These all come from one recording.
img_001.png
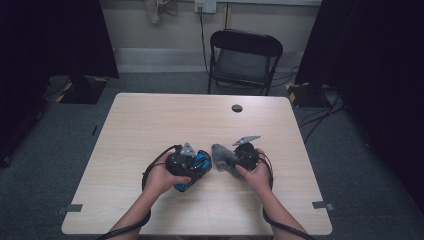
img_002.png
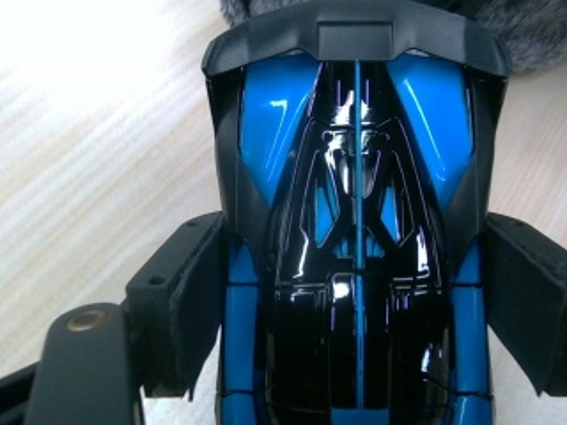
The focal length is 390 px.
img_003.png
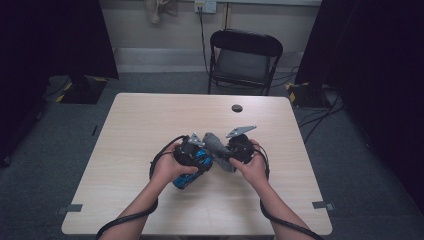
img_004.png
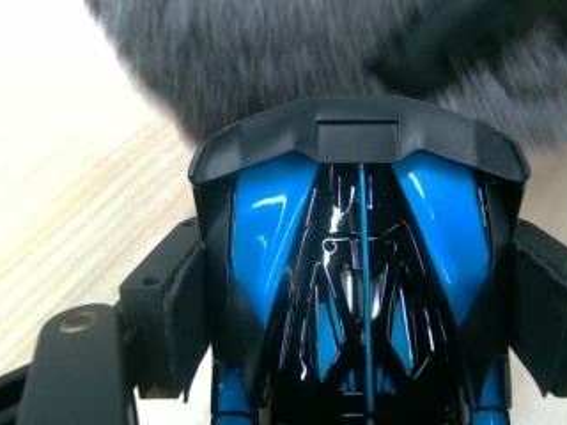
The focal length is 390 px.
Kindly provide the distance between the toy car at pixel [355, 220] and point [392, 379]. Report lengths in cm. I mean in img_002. About 3 centimeters.
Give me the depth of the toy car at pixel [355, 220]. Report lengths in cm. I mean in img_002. About 8 centimeters from the camera.
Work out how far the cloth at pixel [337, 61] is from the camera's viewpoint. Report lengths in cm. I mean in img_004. The cloth at pixel [337, 61] sits about 10 centimeters away.
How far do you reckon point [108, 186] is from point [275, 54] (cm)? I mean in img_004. It's about 11 centimeters.
